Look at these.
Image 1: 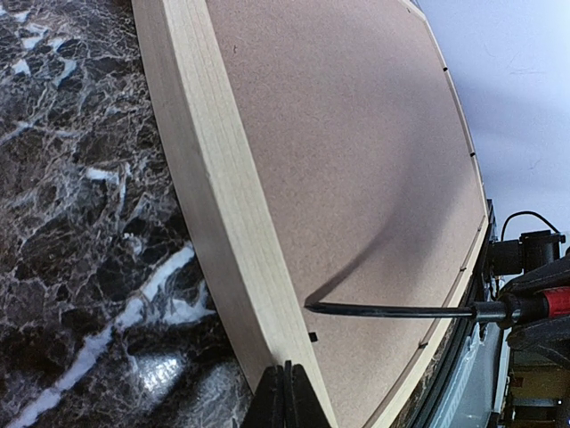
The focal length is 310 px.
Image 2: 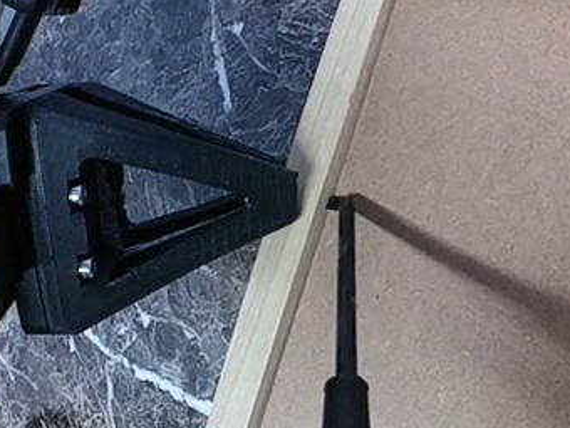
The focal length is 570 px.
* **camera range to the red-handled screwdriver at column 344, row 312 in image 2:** 132 mm
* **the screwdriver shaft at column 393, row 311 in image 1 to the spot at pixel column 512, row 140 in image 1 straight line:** 664 mm
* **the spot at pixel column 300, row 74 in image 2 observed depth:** 221 mm
